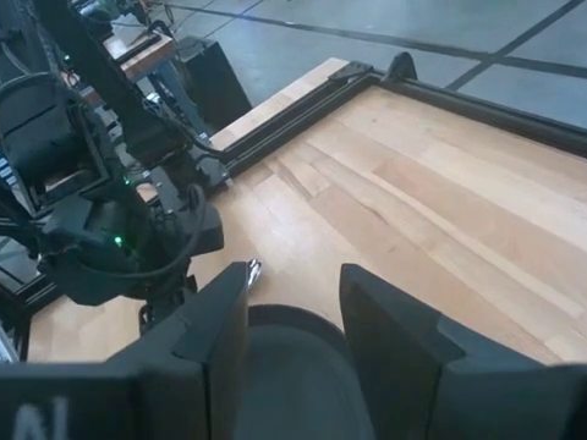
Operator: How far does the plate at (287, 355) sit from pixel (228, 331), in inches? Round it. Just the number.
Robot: 13
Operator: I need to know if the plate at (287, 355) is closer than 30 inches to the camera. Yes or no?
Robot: yes
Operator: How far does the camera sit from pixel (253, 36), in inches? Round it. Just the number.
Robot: 163
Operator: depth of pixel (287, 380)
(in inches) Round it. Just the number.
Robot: 15
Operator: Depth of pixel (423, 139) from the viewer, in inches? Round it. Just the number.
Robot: 22
